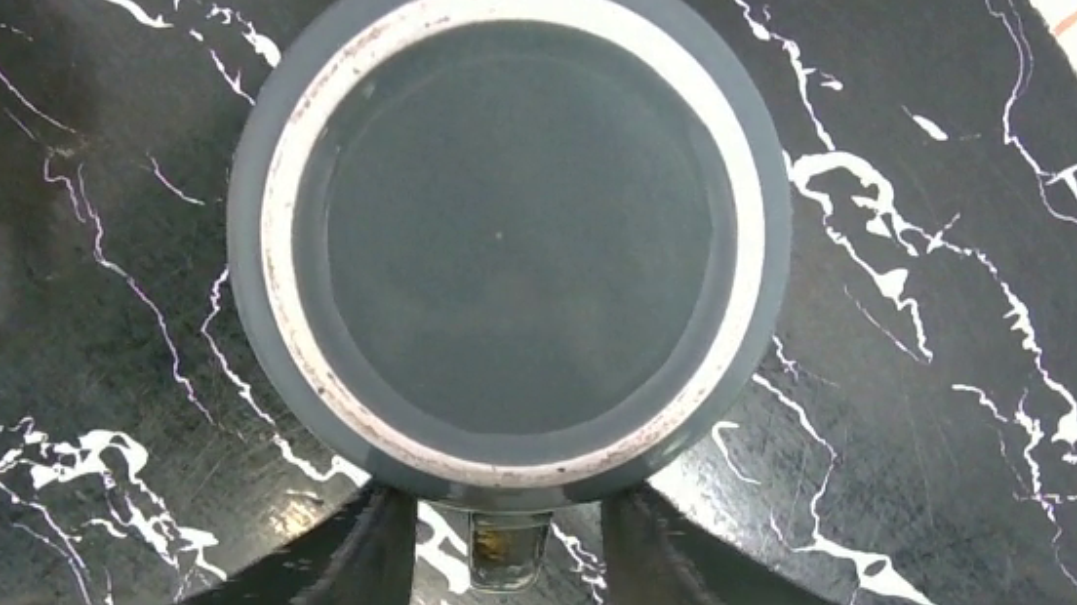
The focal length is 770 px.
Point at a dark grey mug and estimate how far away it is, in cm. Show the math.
Position in the image: (506, 225)
Edges: (307, 428), (709, 27)
Size in the image = √((709 − 307)² + (428 − 27)²) = 568 px
Real size ≈ 8.2 cm
Distance from the camera = focal length × real size ÷ size in the image = 770 × 8.2 ÷ 568 = 11.1 cm
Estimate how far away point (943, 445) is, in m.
0.212
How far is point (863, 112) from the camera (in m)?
0.191
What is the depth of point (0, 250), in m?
0.187
